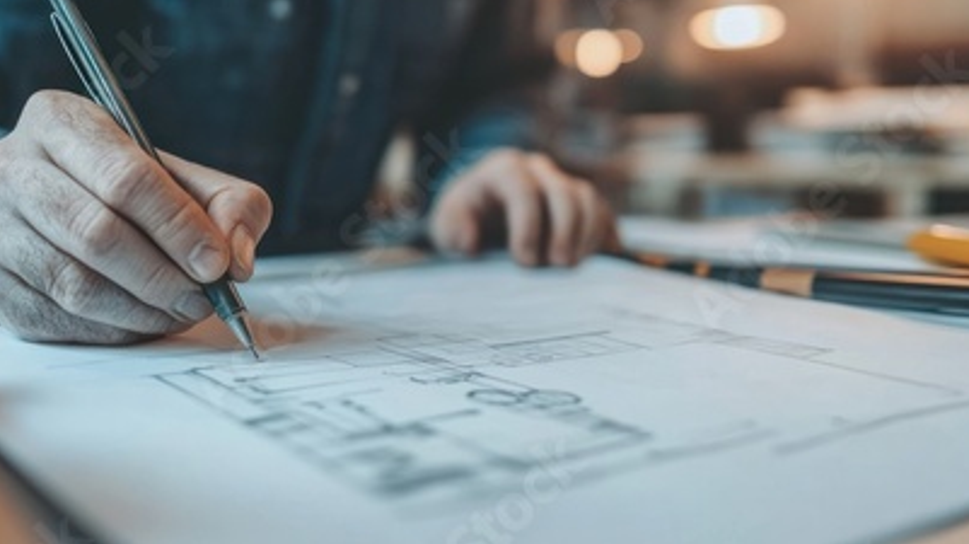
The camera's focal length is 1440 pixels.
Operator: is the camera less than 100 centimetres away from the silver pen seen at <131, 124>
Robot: Yes
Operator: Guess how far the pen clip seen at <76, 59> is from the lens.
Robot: 47 centimetres
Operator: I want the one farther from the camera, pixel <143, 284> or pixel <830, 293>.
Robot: Pixel <830, 293>
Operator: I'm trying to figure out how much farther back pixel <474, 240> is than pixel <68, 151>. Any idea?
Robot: 24 centimetres
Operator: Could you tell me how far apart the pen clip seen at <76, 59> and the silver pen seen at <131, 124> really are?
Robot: 3 centimetres
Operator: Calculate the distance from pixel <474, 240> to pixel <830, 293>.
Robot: 18 centimetres
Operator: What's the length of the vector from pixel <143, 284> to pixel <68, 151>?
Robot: 5 centimetres
